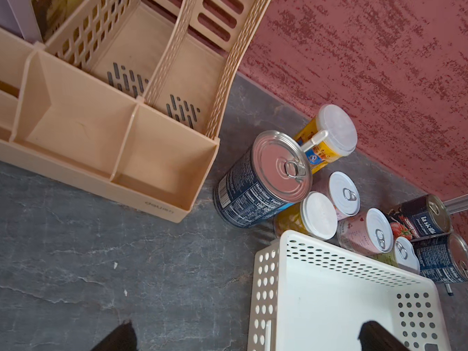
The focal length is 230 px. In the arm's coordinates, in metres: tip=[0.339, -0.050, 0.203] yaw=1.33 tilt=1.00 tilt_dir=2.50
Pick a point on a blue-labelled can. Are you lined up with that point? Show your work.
Blue-labelled can: pixel (267, 181)
Going straight down, the gripper lands at: (152, 321)
Error right in the image ≈ 0.077 m
Error up in the image ≈ 0.127 m
Image right, in the arm's axes = (cos(yaw), sin(yaw)) = (cos(1.33), sin(1.33)) = (0.238, 0.971)
Image up, in the arm's axes = (-sin(yaw), cos(yaw)) = (-0.971, 0.238)
Move = error right · image right + error up · image up = 0.077 · (0.238, 0.971) + 0.127 · (-0.971, 0.238) = (-0.105, 0.105) m
Target = tip + move = (0.339, -0.050) + (-0.105, 0.105) = (0.234, 0.055) m
Distance to move = √((-0.105)² + 0.105²) = 0.148 m
Lined up (within 0.02 m)? 0.148 ≥ 0.02, so no
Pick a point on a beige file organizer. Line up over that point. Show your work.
Beige file organizer: pixel (115, 127)
Going straight down, the gripper lands at: (152, 321)
Error right in the image ≈ -0.073 m
Error up in the image ≈ 0.177 m
Image right, in the arm's axes = (cos(yaw), sin(yaw)) = (cos(1.33), sin(1.33)) = (0.238, 0.971)
Image up, in the arm's axes = (-sin(yaw), cos(yaw)) = (-0.971, 0.238)
Move = error right · image right + error up · image up = -0.073 · (0.238, 0.971) + 0.177 · (-0.971, 0.238) = (-0.189, -0.029) m
Target = tip + move = (0.339, -0.050) + (-0.189, -0.029) = (0.150, -0.079) m
Distance to move = √((-0.189)² + (-0.029)²) = 0.191 m
Lined up before moving (within 0.02 m)? 0.191 ≥ 0.02, so no
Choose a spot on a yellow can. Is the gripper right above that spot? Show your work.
Yellow can: pixel (332, 119)
Going straight down, the gripper lands at: (152, 321)
Error right in the image ≈ 0.151 m
Error up in the image ≈ 0.211 m
Image right, in the arm's axes = (cos(yaw), sin(yaw)) = (cos(1.33), sin(1.33)) = (0.238, 0.971)
Image up, in the arm's axes = (-sin(yaw), cos(yaw)) = (-0.971, 0.238)
Move = error right · image right + error up · image up = 0.151 · (0.238, 0.971) + 0.211 · (-0.971, 0.238) = (-0.169, 0.197) m
Target = tip + move = (0.339, -0.050) + (-0.169, 0.197) = (0.170, 0.147) m
Distance to move = √((-0.169)² + 0.197²) = 0.260 m
Lined up (within 0.02 m)? 0.260 ≥ 0.02, so no
